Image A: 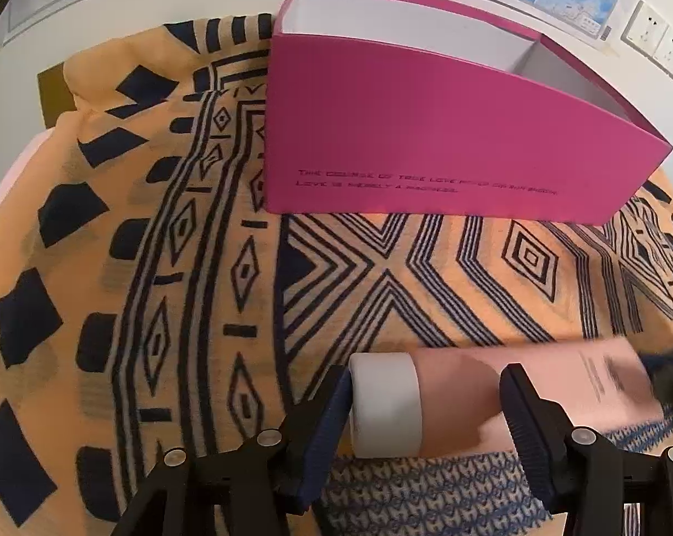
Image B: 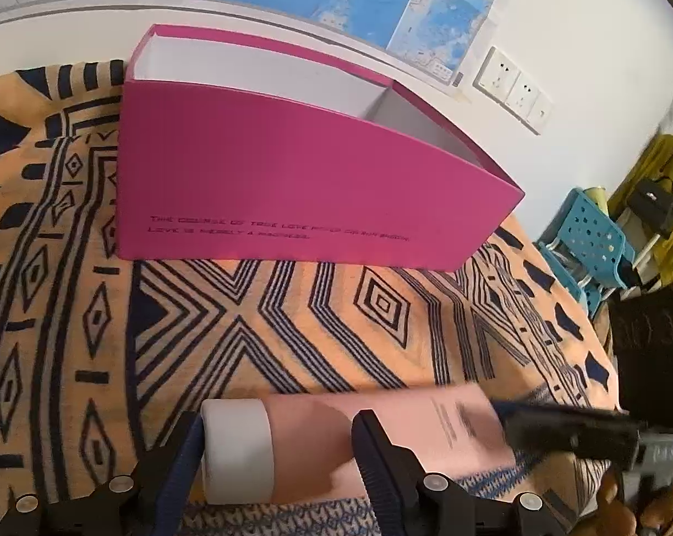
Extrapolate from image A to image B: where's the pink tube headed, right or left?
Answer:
left
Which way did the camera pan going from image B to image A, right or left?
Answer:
left
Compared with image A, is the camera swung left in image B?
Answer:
no
